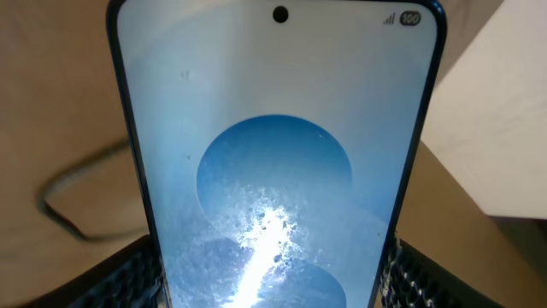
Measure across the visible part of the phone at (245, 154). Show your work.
Actual span ≈ 7.7 cm
Opposite edges: (134, 154), (414, 154)
Span in pixels = 414 - 134 = 280 px
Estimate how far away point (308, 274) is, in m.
0.093
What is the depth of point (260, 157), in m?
0.076
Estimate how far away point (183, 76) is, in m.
0.068
